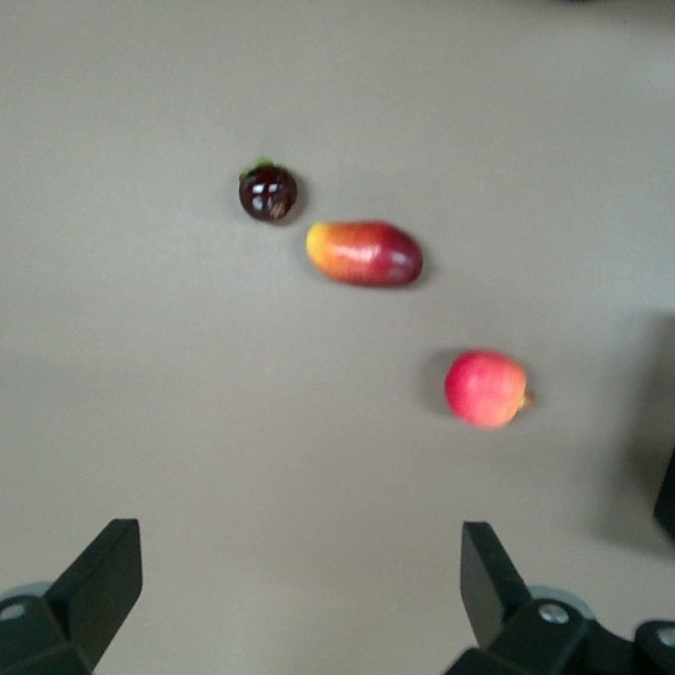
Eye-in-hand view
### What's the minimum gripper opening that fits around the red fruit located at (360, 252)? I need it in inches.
Around 2.5 inches

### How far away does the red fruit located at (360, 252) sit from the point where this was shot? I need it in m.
Around 0.535 meters

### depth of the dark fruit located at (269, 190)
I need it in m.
Around 0.552 meters

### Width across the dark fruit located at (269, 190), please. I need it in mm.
Around 59 millimeters

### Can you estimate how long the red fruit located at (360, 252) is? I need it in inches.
Around 4.5 inches

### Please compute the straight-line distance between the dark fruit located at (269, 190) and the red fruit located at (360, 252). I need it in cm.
Around 11.4 centimeters

